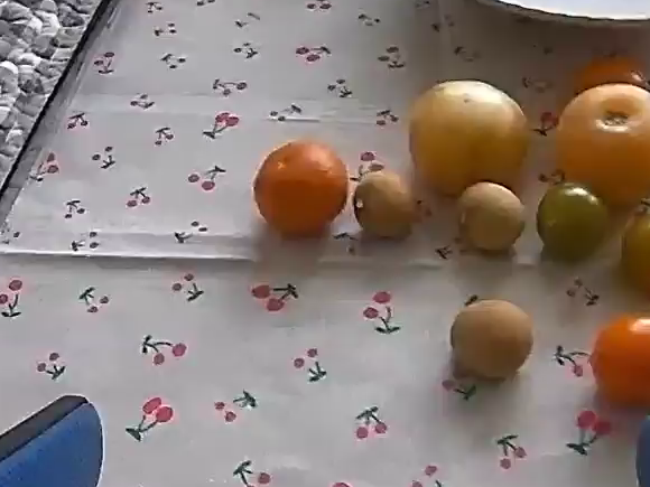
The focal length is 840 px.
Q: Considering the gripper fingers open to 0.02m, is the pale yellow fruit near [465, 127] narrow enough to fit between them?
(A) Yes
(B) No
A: B
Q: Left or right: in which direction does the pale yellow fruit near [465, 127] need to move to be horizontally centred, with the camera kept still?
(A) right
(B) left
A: B
